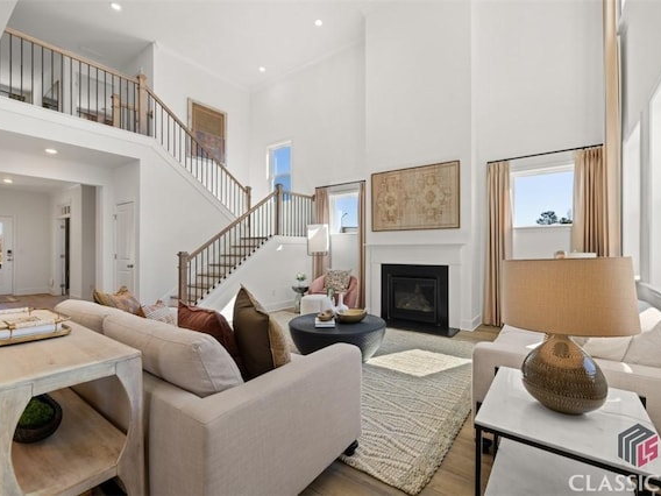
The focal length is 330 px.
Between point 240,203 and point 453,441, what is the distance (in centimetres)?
663

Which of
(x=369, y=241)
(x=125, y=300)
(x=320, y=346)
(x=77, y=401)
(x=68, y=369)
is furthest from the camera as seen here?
(x=369, y=241)

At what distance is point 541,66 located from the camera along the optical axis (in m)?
4.44

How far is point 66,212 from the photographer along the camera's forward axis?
8298 mm

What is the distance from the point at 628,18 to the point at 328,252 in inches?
207

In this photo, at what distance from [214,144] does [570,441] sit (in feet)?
26.3

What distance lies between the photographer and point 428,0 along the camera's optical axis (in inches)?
191

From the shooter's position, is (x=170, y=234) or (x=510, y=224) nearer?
(x=510, y=224)

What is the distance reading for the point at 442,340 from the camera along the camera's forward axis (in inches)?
161

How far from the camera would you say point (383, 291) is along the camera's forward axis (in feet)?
17.5

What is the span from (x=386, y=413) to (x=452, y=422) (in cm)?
43

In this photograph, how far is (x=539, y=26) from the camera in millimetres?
4450

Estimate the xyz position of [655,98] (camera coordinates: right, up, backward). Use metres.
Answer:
(2.60, 1.19, -2.51)

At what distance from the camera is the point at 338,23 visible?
590 cm

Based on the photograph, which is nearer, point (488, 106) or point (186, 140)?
point (488, 106)

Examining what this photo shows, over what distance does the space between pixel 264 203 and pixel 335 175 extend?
1545mm

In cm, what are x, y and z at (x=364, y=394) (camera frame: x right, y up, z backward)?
(28, -116, -258)

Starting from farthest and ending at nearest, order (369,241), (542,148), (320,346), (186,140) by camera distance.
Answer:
(186,140)
(369,241)
(542,148)
(320,346)

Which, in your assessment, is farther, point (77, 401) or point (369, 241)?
point (369, 241)

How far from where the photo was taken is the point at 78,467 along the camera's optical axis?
4.06 feet

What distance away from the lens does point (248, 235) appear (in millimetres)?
6772

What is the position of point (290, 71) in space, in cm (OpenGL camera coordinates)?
(-89, 399, -742)

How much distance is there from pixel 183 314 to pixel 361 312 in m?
1.95
